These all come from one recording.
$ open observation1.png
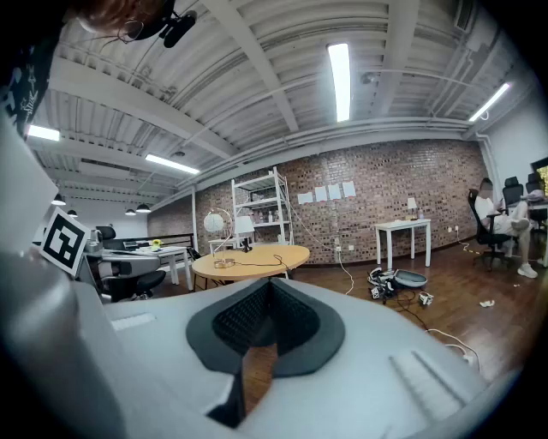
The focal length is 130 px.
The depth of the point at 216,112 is 5.2 feet.
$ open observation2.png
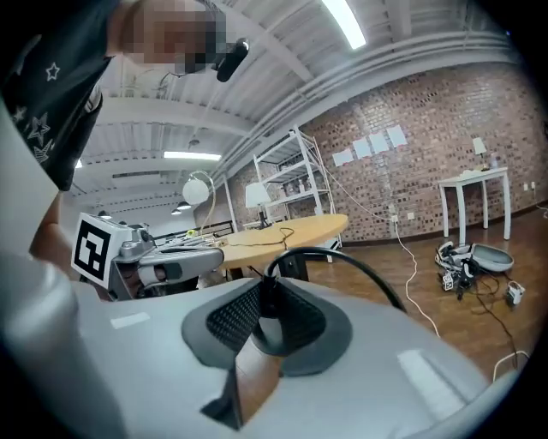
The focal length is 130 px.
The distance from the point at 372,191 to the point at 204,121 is 8.5 feet.
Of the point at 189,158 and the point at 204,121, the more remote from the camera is the point at 189,158.
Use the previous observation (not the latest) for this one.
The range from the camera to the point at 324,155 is 7.2 feet.
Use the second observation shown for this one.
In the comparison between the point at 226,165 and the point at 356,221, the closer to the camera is the point at 356,221.
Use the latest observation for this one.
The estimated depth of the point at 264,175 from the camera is 9.0 feet.
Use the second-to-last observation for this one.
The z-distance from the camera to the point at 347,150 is 6.7 feet.
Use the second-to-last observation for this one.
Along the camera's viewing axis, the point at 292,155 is 8.0 feet out.
